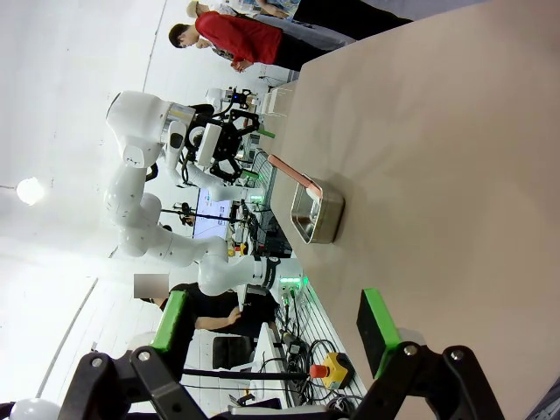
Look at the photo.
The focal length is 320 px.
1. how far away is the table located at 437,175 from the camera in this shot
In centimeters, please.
38.9 cm
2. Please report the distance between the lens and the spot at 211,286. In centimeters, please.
109.8 cm
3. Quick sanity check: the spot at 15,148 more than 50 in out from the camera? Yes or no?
yes
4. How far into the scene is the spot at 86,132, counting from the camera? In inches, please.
130.4 in
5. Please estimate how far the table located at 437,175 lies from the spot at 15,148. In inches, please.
184.7 in
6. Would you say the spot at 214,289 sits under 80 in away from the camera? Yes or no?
yes
